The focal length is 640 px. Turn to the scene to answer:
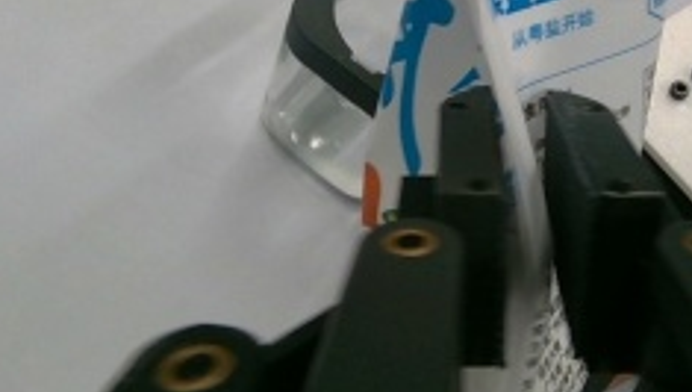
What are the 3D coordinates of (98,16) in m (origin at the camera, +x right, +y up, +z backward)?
(-0.112, 0.083, -0.310)

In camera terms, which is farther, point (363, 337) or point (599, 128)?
point (599, 128)

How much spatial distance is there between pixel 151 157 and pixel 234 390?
0.242 metres

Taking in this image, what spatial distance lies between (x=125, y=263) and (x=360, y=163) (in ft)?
0.324

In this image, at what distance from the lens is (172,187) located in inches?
11.20

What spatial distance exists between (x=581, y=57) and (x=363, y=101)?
0.471ft

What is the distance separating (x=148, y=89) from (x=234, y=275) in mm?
94

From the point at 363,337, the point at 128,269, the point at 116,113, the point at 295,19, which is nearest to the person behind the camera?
the point at 363,337

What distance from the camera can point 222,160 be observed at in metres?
0.295

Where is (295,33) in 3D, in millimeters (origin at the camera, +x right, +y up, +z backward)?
(-18, 60, -237)

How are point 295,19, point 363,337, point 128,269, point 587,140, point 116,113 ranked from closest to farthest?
point 363,337
point 587,140
point 295,19
point 128,269
point 116,113

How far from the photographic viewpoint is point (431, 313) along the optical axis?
0.203 feet

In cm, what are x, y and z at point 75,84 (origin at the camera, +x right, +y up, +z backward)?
(-11.4, 4.9, -29.3)

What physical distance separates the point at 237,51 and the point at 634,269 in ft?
0.898

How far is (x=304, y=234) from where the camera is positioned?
29.0 centimetres

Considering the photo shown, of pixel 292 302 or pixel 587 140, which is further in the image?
pixel 292 302

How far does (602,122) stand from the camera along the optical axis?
0.088 m

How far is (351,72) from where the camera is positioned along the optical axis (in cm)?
23.3

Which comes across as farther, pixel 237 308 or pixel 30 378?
pixel 237 308

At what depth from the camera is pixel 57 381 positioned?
0.245m

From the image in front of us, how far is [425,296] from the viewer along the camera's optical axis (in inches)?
2.53

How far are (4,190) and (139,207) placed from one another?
47mm

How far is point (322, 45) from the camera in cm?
23.4
